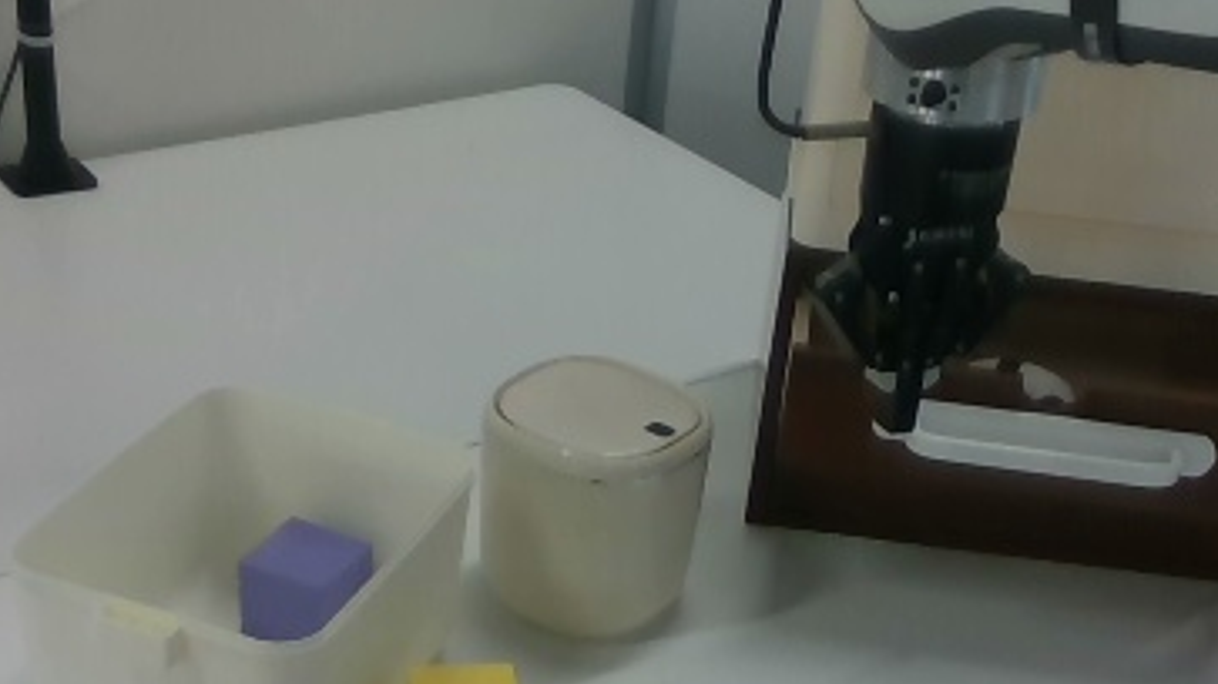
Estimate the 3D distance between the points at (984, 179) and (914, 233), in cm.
4.8
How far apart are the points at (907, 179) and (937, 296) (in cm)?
7.9
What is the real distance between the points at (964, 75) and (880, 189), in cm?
7.6
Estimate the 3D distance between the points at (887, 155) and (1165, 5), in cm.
26.7
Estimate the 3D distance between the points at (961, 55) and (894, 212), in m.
0.18
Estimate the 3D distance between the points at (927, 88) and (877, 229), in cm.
8.4
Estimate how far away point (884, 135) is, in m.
1.01
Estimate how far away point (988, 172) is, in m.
1.00
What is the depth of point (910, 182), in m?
1.00
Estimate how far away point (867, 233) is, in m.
1.04
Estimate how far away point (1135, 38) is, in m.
0.77
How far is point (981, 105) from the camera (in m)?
0.97
